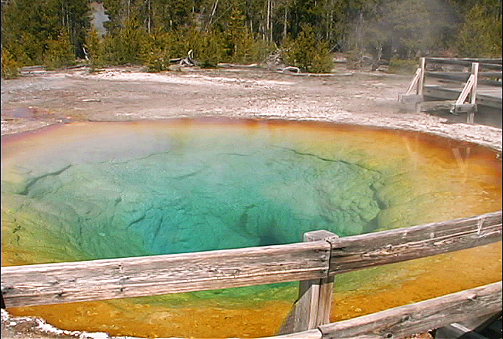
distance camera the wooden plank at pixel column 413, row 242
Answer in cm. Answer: 312cm
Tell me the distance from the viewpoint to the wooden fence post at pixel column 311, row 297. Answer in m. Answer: 3.30m
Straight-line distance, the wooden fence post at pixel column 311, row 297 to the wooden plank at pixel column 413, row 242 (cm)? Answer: 48cm
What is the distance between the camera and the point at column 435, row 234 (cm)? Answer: 306cm
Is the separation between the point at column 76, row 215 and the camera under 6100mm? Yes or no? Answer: Yes
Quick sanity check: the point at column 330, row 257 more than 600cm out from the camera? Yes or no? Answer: No
